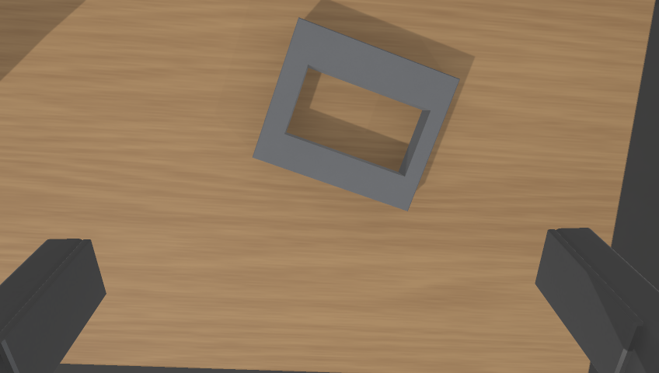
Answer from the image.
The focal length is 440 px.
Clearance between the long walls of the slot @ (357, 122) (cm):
3.7
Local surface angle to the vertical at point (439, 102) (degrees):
90
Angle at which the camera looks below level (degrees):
80
